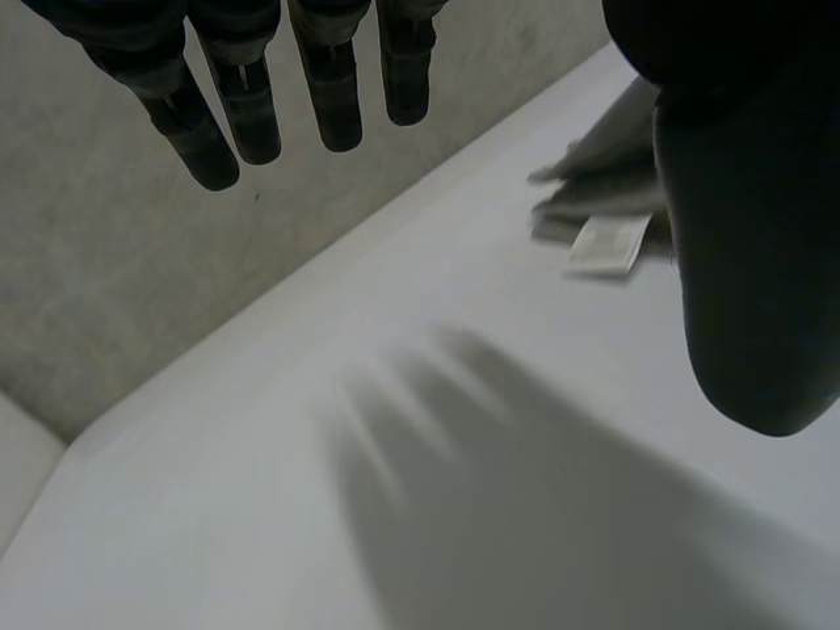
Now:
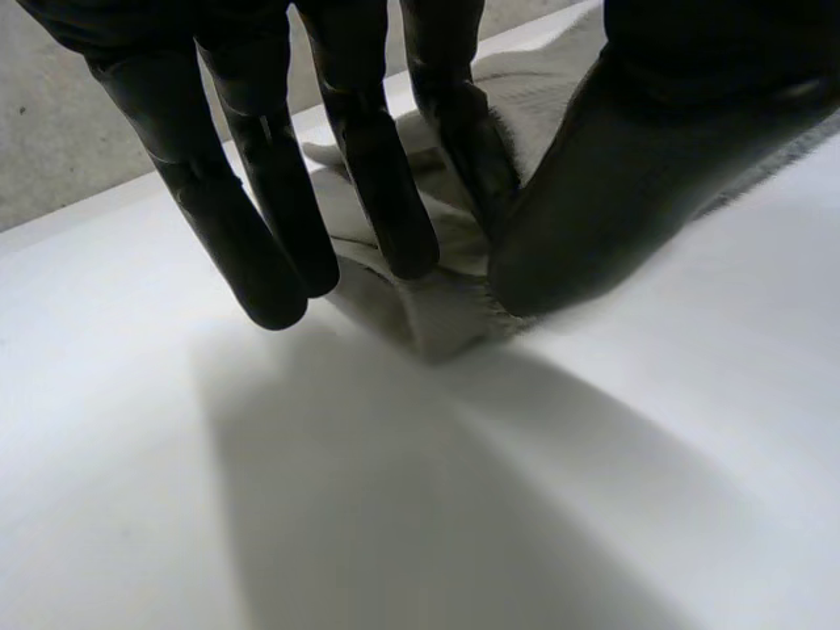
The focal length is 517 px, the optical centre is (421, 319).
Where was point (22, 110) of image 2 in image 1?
[257, 197]
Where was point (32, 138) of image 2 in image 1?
[265, 218]
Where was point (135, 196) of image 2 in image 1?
[359, 247]
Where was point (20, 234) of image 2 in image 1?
[273, 299]
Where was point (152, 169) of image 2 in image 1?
[357, 224]
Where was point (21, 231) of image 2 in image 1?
[271, 297]
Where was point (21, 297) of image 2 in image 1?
[333, 340]
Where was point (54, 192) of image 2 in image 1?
[285, 260]
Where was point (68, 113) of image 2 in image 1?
[289, 191]
